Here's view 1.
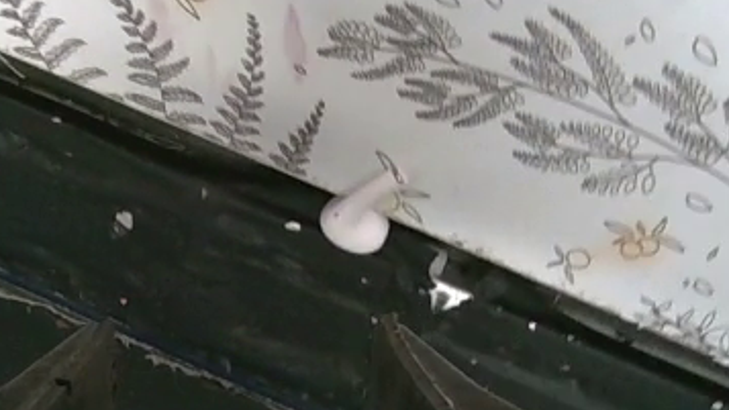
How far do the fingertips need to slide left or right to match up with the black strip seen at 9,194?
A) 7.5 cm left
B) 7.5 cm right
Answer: A
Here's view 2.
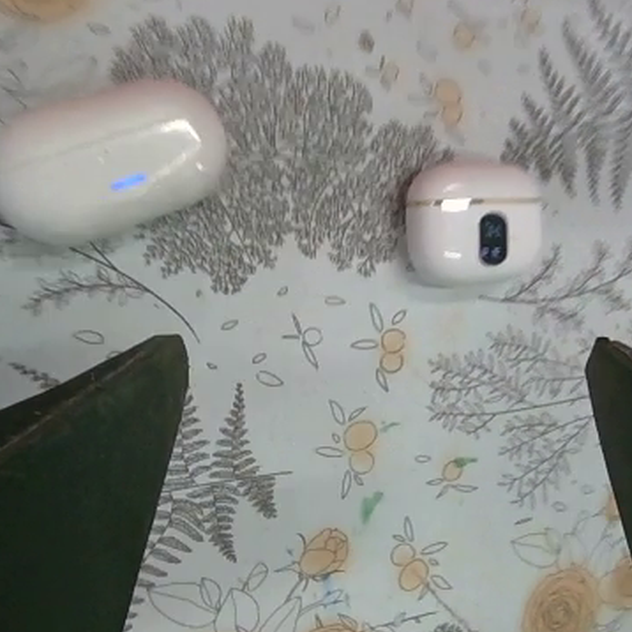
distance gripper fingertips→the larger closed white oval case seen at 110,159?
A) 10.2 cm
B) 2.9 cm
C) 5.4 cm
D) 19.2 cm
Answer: A
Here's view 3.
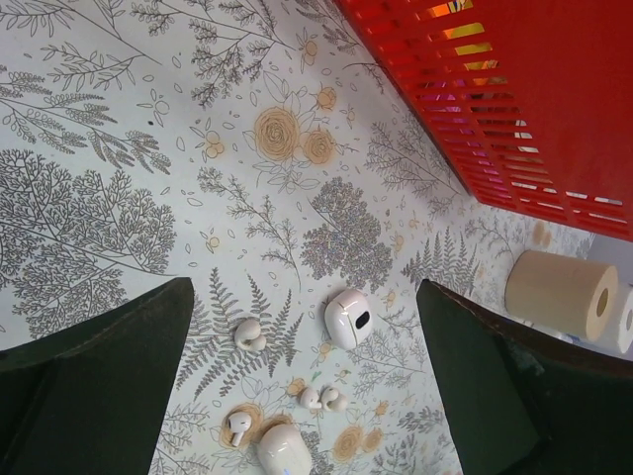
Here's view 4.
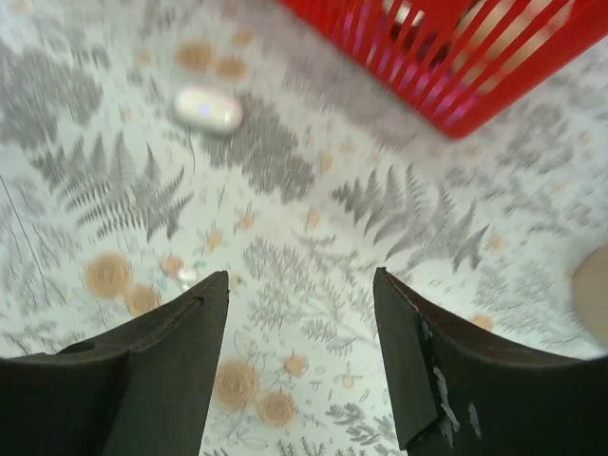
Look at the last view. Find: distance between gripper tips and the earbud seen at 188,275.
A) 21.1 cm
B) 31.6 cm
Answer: A
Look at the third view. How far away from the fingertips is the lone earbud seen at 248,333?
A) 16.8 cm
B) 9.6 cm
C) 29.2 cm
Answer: A
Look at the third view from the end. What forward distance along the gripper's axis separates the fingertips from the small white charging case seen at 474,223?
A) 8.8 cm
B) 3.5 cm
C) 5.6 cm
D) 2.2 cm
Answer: A
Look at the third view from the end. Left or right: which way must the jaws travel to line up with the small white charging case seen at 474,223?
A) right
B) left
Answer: A
